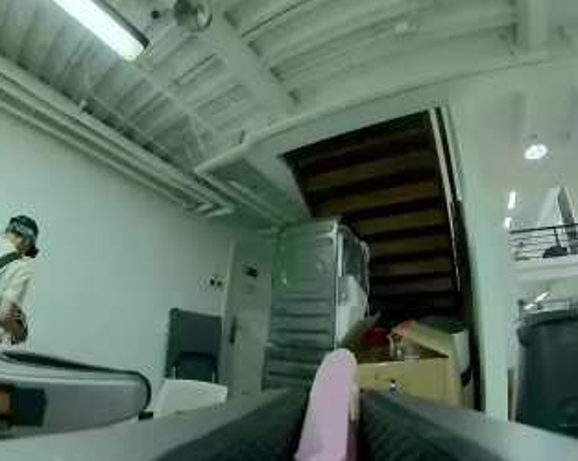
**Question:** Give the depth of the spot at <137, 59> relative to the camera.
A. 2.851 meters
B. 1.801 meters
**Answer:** B

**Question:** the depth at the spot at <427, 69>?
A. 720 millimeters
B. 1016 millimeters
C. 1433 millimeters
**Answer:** C

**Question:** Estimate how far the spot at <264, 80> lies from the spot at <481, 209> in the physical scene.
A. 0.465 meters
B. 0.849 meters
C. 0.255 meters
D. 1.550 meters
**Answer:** D

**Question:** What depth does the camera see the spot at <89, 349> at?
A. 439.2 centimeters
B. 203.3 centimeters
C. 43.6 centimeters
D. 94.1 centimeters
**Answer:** B

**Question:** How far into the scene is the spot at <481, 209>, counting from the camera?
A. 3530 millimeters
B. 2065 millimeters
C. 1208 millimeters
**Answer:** C

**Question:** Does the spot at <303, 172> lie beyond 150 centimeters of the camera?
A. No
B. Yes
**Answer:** B

